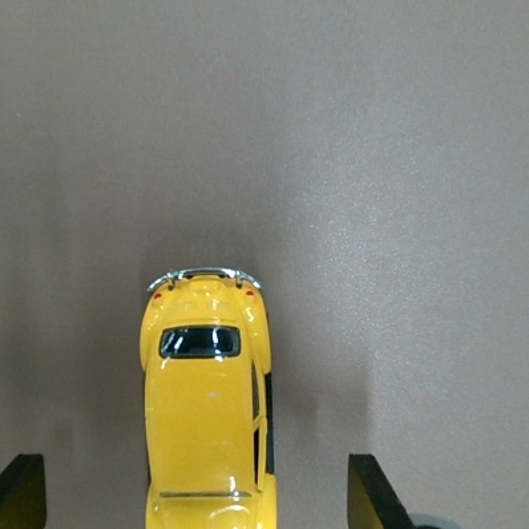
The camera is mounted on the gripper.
(1) How far ahead along the tool axis is the yellow beetle car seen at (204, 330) from the TCP (centimetres)? Roughly is fine.
Solution: Looking down the gripper's axis, the fingertips are behind the yellow beetle car by 1 centimetre.
(2) in gripper-cam coordinates, is the yellow beetle car an up move or a down move?
Solution: For the fingers to point right at the yellow beetle car, the wrist-cam view says move up.
